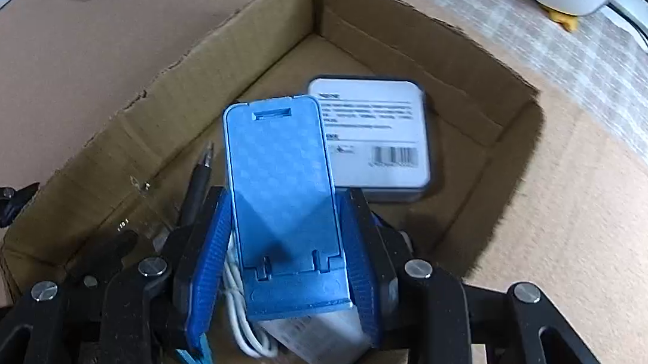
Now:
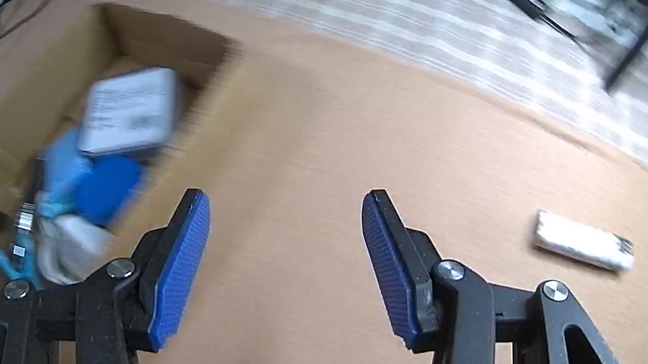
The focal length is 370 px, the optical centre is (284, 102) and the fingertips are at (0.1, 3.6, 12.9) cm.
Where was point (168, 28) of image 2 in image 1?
[431, 35]
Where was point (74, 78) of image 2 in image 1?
[259, 56]
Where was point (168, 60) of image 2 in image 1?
[402, 66]
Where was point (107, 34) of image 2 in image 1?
[310, 5]
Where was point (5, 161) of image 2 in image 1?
[141, 158]
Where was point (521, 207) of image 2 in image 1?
out of view
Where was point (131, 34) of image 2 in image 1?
[343, 14]
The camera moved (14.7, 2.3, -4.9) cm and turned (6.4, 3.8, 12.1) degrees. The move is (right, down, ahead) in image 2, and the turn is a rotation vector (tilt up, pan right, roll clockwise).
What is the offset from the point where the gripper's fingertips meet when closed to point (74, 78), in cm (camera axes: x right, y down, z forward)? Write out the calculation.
Same point in image 1: (259, 56)
Lens distortion: too large to triangulate
Depth by eye: about 28.4 cm
Right of the camera: about -18.3 cm
Down from the camera: about -2.2 cm
From the fingertips = (right, down, depth) - fingertips = (-18.3, -2.2, 28.4) - (0.1, 3.6, 12.9) = (-18.4, -5.8, 15.5) cm
Between the fingers? no
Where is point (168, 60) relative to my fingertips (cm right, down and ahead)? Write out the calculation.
Same point in image 1: (402, 66)
Lens distortion: small
With the camera's turn undone = (402, 66) rotated by (-6.4, -3.8, -12.1) degrees = (369, 87)
Shift in x = 369 - 168 = 201 px
Pixels from centre = 369 - 284 = 85 px
Depth = (focal length * move right - pixels from centre * move ahead) / shift = (370 * 14.7 - 85 * (-4.9)) / 201 = (5439 - (-416.5)) / 201 = 5855.5 / 201 = 29.1 cm
Right of the camera: about -9.6 cm
Down from the camera: about -3.5 cm
From the fingertips = (right, down, depth) - fingertips = (-9.6, -3.5, 29.1) - (0.1, 3.6, 12.9) = (-9.7, -7.1, 16.2) cm
Between the fingers? no
